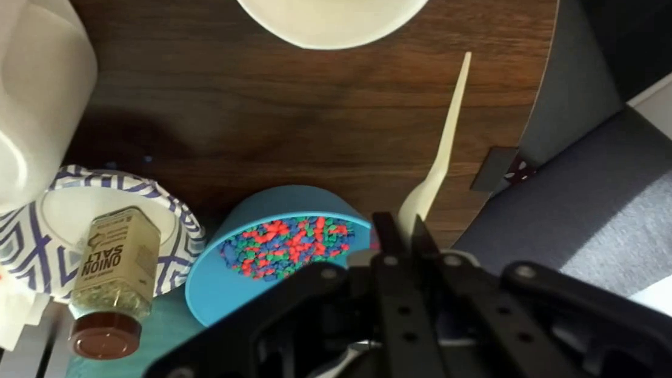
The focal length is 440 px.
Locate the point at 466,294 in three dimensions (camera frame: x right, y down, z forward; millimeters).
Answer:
(31, 25, 106)

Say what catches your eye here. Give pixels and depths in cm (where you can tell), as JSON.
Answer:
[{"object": "salt jar", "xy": [119, 267], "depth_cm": 31.3}, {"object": "held spoon", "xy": [442, 161]}]

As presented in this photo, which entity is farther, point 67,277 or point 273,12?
point 67,277

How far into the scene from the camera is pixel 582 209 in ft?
4.298

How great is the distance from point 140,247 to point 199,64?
0.149 m

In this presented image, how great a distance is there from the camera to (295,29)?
0.170m

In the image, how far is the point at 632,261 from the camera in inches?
48.92

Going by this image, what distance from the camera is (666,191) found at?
3.958 ft

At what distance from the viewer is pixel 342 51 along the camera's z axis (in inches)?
12.12

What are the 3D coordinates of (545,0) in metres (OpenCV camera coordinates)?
(0.141, -0.128, 0.307)

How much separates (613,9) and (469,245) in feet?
2.984

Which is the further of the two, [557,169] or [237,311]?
[557,169]

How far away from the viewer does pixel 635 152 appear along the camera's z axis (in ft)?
4.243

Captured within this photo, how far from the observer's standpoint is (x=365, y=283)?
0.126 meters

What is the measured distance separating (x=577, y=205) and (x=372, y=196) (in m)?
1.131

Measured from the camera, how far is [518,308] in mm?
100

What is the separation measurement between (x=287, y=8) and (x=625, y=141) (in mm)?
1442

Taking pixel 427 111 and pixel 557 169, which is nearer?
pixel 427 111
